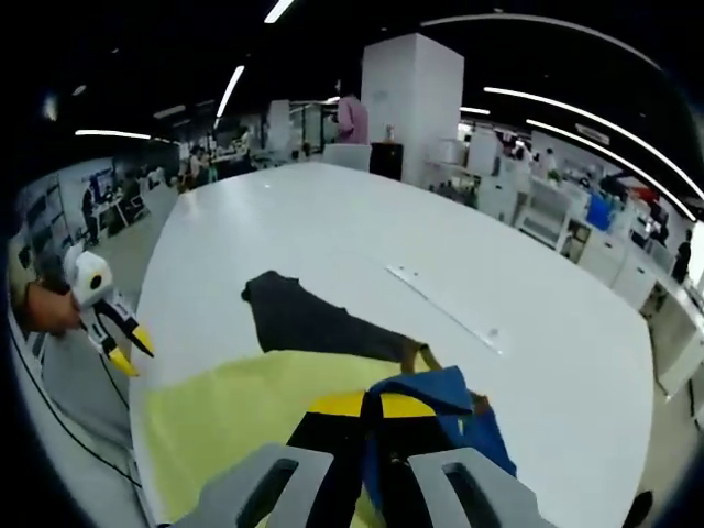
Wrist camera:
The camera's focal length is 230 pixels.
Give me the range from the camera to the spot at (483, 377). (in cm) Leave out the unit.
28.1
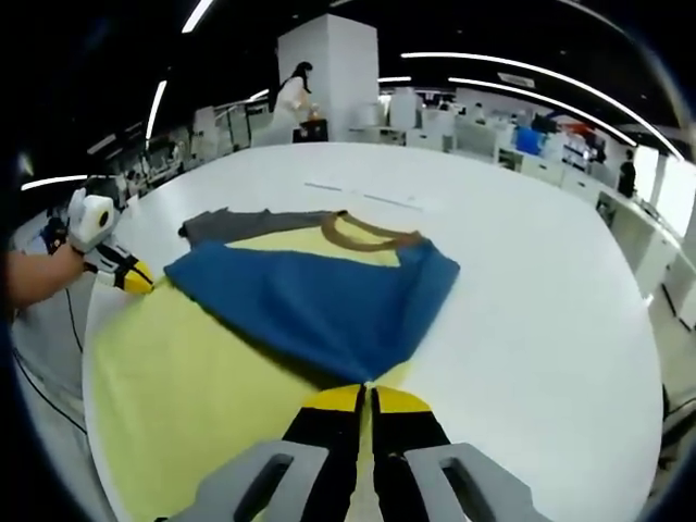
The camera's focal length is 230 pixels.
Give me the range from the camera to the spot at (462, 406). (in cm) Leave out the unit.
12.2
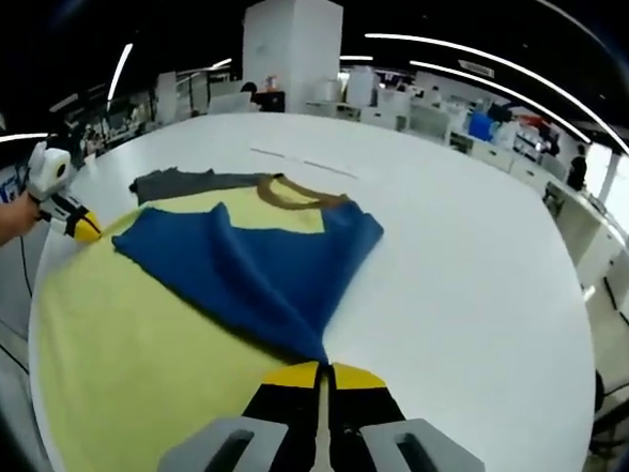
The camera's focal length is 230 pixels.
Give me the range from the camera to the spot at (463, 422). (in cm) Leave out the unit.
8.1
